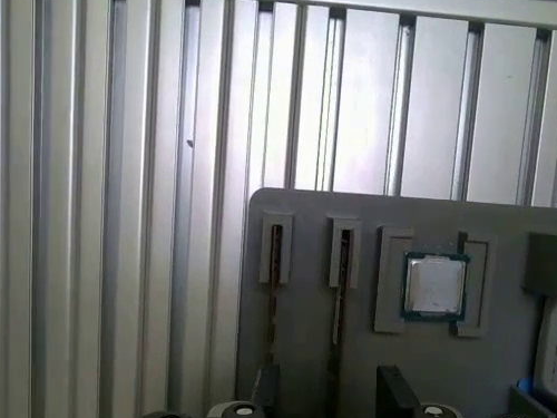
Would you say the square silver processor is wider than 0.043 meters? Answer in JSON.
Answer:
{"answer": false}
